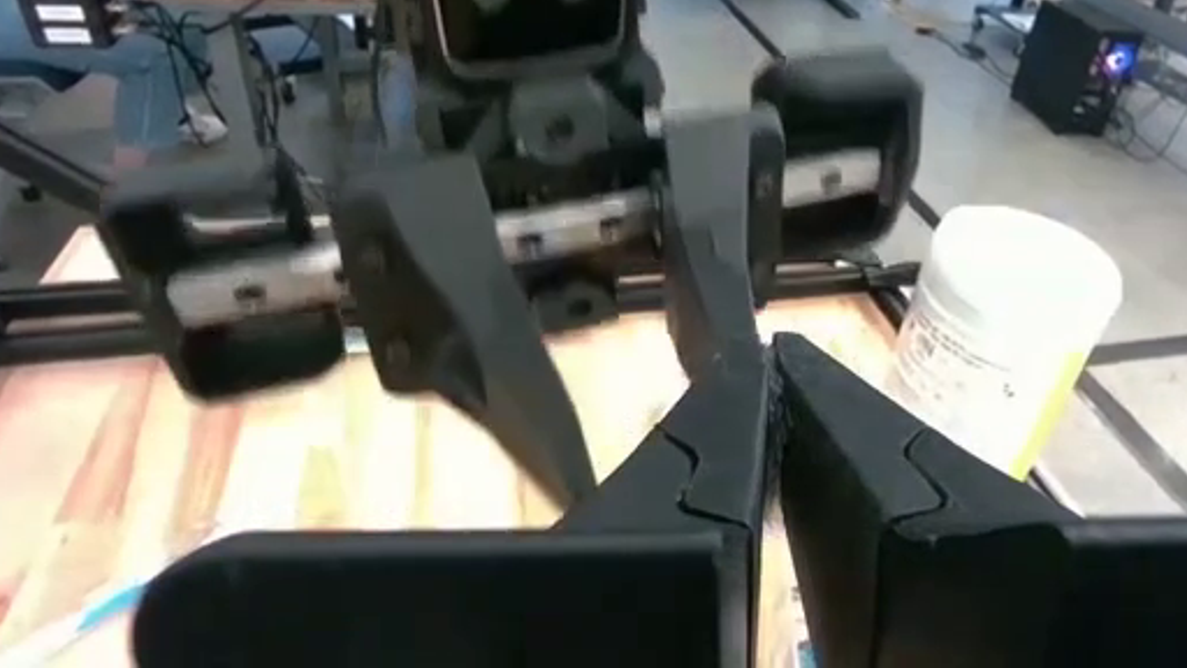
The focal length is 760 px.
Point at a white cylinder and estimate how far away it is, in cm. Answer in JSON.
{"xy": [1002, 332], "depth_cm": 40.2}
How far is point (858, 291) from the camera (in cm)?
74.5
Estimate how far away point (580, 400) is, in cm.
58.5
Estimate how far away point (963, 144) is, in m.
3.164
